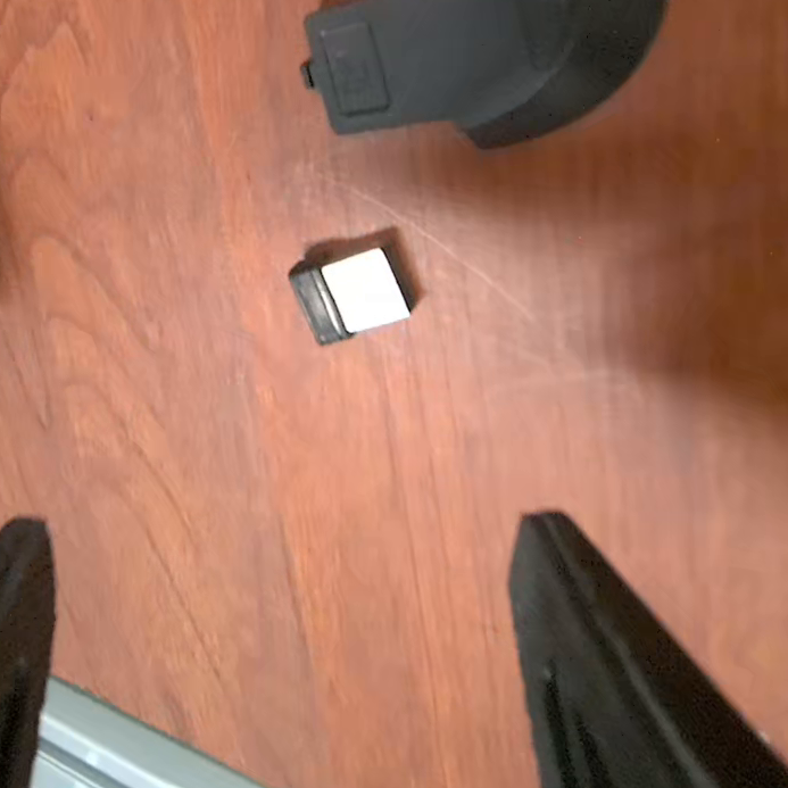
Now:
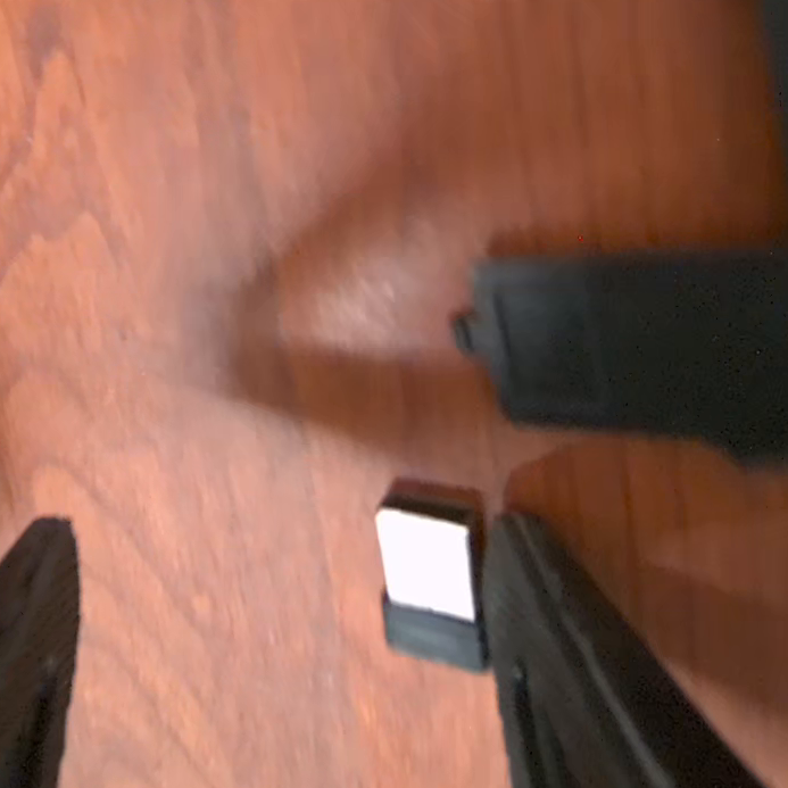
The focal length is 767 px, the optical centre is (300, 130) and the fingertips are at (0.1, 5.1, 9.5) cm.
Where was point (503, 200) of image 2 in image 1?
out of view
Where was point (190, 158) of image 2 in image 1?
out of view
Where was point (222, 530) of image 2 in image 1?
[164, 266]
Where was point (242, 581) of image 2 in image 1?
[179, 306]
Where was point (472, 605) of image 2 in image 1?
[328, 289]
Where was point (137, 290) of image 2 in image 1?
[99, 79]
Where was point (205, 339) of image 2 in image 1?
[146, 111]
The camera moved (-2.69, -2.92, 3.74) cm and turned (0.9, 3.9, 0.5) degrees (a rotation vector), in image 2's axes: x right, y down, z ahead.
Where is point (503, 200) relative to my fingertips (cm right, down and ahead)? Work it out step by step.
Match in image 1: out of view, so can't triangulate
Estimated depth ≈ 8.6 cm
Right of the camera = (x − centre x) × depth ÷ focal length = (503 − 300) × 8.6 ÷ 767 = 2.3 cm
Down from the camera = (y − centre y) × depth ÷ focal length = (200 − 130) × 8.6 ÷ 767 = 0.8 cm
Offset = (right, down, depth) − fingertips = (2.3, 0.8, 8.6) − (0.1, 5.1, 9.5) = (2.2, -4.3, -0.9) cm
Between the fingers? no
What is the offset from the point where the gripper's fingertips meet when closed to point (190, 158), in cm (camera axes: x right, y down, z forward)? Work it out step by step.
Match in image 1: out of view, so can't triangulate
Estimated depth ≈ 10.4 cm
Right of the camera = (x − centre x) × depth ÷ focal length = (190 − 300) × 10.4 ÷ 767 = -1.5 cm
Down from the camera = (y − centre y) × depth ÷ focal length = (158 − 130) × 10.4 ÷ 767 = 0.4 cm
Offset = (right, down, depth) − fingertips = (-1.5, 0.4, 10.4) − (0.1, 5.1, 9.5) = (-1.6, -4.7, 0.9) cm
Between the fingers? no
